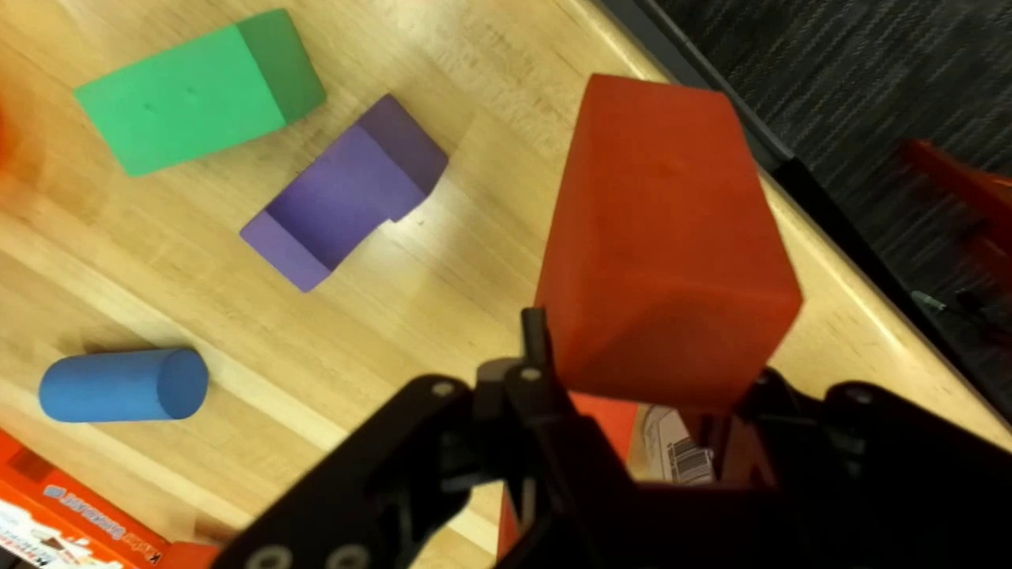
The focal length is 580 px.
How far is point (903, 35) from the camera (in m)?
1.095
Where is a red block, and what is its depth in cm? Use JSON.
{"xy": [673, 206], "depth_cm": 10.9}
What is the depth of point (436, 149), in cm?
23.6
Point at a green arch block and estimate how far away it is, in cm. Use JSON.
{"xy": [186, 103], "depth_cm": 20.6}
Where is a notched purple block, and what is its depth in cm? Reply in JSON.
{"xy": [349, 190], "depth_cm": 22.0}
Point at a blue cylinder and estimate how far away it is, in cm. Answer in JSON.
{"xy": [118, 385], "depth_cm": 29.5}
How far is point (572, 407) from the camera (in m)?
0.115
